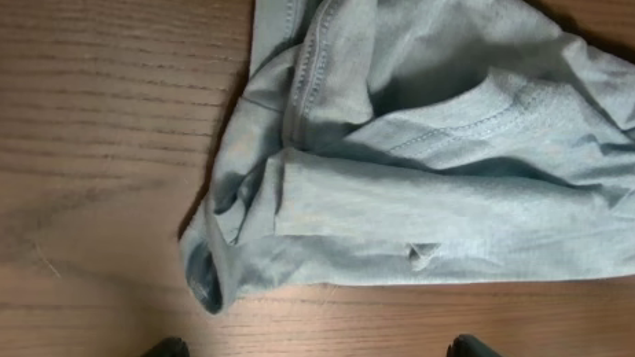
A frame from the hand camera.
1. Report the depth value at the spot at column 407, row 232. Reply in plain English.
Its depth is about 23.8 cm.
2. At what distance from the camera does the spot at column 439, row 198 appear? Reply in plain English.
Somewhere near 22.1 cm.
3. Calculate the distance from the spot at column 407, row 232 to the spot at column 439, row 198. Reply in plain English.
Straight line: 2.8 cm.
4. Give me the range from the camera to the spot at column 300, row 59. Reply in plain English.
It's about 19.0 cm away.
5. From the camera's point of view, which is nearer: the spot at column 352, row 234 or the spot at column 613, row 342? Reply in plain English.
The spot at column 352, row 234.
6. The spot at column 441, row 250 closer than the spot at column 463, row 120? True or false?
false
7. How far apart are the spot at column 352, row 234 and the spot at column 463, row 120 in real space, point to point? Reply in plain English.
Close to 7.9 cm.
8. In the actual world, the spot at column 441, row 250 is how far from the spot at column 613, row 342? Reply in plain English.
Estimated: 20.7 cm.
